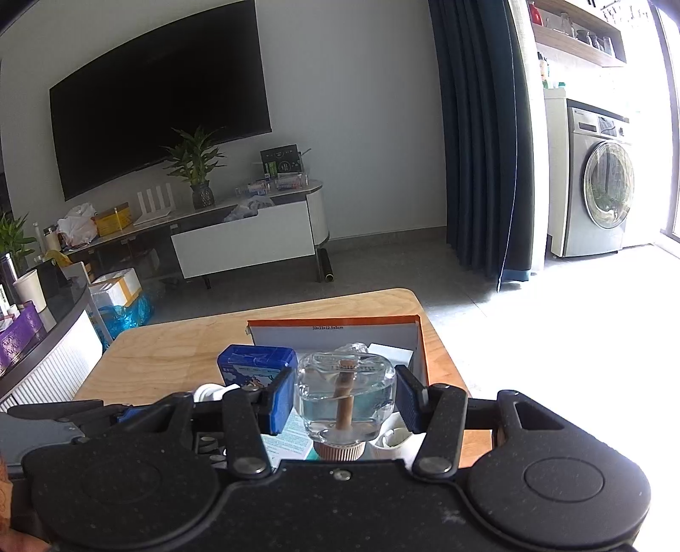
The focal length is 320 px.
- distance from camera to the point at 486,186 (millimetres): 1127
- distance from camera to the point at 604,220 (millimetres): 1237
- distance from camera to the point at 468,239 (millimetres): 1345
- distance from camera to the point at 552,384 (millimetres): 748
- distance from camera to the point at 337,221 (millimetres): 1689
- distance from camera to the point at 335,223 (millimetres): 1695
